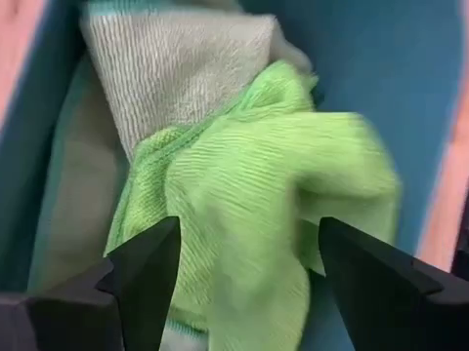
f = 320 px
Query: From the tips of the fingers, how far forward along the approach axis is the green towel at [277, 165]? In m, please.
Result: 0.024 m
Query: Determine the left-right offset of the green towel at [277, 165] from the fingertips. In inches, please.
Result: Right: 0.4 in
